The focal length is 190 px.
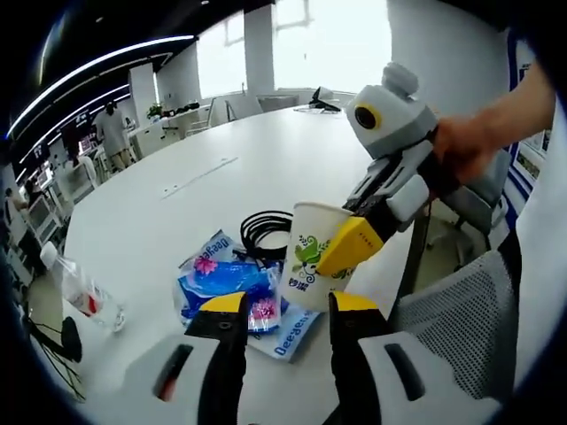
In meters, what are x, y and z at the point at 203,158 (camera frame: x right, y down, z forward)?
(-0.332, -0.207, 0.648)

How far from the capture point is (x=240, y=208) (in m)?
0.395

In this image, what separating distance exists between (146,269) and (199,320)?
296mm

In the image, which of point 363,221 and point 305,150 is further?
point 305,150

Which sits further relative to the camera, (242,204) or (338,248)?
(242,204)

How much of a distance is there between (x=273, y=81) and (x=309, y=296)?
3.244m

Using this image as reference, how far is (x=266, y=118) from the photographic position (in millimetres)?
1181

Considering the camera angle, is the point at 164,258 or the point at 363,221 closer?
the point at 363,221

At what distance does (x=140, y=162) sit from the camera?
0.723 metres

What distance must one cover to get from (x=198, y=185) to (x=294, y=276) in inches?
17.71

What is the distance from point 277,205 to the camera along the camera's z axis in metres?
0.398

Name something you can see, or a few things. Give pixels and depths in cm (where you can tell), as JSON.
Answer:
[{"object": "white paper cup", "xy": [306, 266], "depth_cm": 13.5}, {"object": "grey mesh chair", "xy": [452, 319]}, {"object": "black coiled cable", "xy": [266, 232]}, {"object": "white table", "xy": [177, 204], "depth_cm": 41.6}, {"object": "clear plastic bottle", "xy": [80, 294]}]

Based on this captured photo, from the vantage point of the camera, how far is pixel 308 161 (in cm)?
57.0

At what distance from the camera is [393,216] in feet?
0.370

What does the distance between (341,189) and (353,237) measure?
0.344 meters

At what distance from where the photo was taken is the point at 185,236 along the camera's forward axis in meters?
0.330

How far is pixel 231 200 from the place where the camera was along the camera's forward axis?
0.419 metres

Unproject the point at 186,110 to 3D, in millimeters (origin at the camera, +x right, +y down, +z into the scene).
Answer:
(-1995, -1969, 2837)
